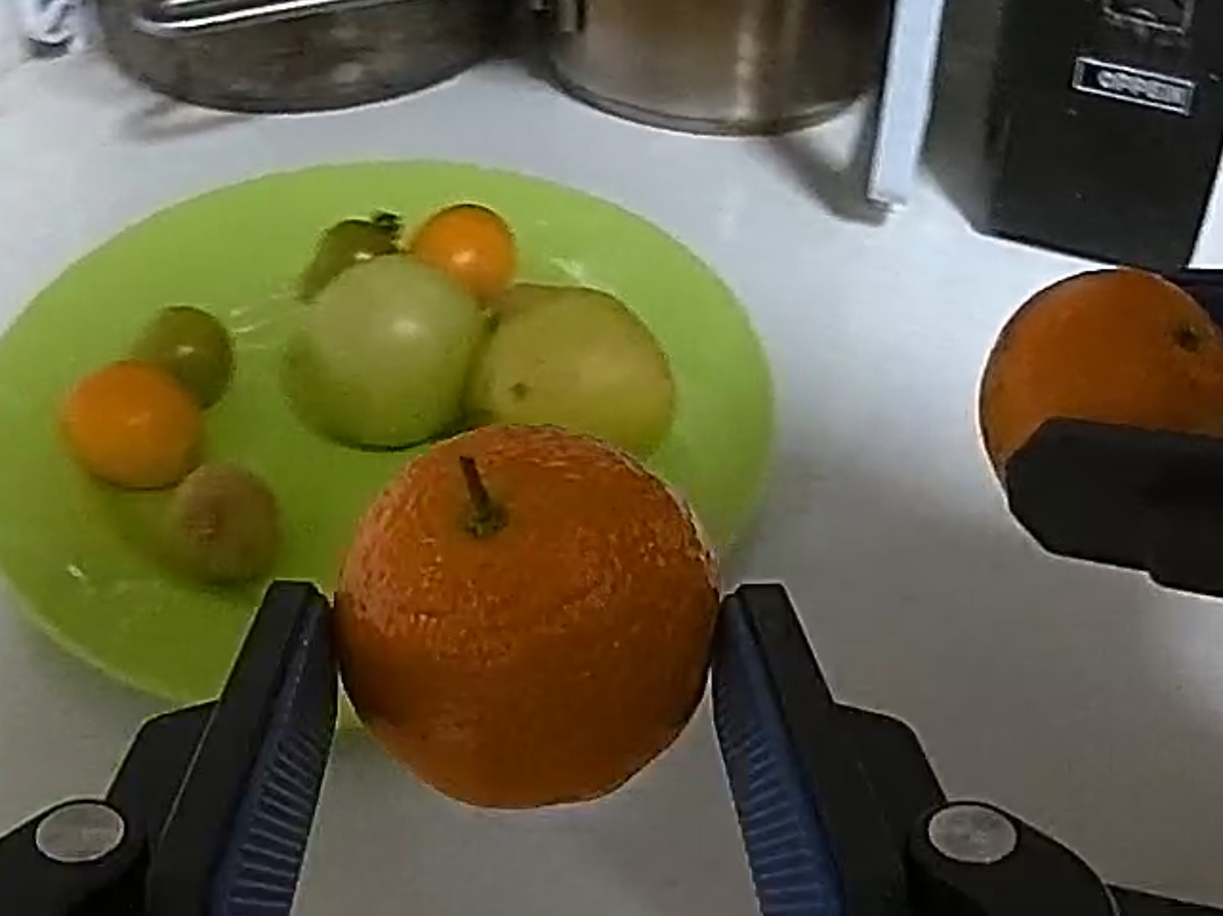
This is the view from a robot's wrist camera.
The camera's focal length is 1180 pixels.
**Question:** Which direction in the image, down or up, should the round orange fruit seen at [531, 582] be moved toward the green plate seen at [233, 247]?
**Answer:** Up.

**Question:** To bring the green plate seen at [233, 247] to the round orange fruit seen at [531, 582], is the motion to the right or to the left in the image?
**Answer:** Right.

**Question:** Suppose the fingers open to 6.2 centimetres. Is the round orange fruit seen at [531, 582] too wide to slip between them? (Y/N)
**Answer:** N.

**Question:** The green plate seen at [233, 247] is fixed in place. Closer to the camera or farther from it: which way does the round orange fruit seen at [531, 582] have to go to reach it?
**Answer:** Farther.

